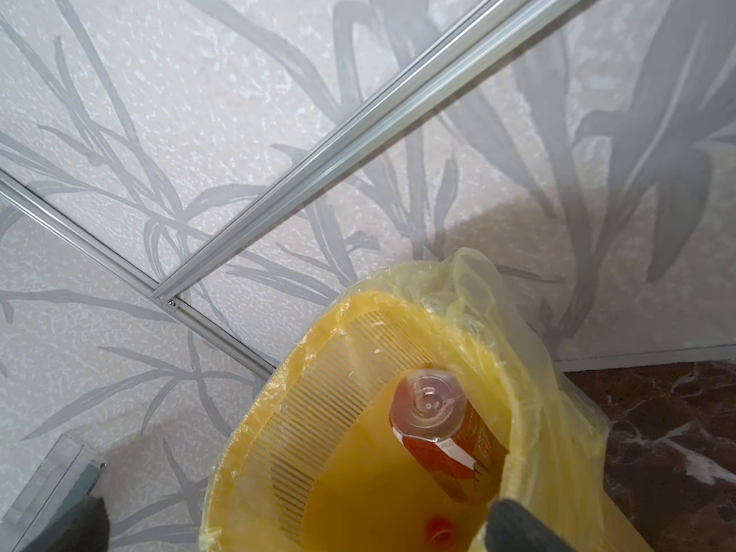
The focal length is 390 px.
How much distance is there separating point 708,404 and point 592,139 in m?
0.266

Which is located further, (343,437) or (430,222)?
(430,222)

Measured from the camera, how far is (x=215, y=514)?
303mm

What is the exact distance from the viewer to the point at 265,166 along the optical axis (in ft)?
1.472

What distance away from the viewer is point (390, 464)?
1.384 ft

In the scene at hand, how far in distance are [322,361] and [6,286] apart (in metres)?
0.646

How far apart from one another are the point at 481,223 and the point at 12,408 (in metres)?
0.783

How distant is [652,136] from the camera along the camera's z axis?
0.338m

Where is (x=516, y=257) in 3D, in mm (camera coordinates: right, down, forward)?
(154, -17, 459)

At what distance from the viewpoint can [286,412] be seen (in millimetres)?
373

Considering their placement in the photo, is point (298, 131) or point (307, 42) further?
point (298, 131)

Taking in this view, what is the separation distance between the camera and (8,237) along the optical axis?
0.604m

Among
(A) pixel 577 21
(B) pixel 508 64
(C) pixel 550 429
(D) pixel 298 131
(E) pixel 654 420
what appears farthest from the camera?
(E) pixel 654 420

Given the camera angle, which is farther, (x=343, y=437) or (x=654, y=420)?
(x=654, y=420)

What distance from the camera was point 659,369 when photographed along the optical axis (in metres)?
0.471

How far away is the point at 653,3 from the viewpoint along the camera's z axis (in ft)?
0.914

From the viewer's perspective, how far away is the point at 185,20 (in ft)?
1.117

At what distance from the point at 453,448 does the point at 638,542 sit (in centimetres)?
12.9

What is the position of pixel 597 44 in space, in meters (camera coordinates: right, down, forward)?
(0.147, -0.143, 0.299)

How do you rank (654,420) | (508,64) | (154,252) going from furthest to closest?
(154,252)
(654,420)
(508,64)

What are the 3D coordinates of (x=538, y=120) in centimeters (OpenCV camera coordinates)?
(13.0, -11.4, 34.5)

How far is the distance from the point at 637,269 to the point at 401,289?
0.860 ft

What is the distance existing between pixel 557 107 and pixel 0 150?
2.627 feet
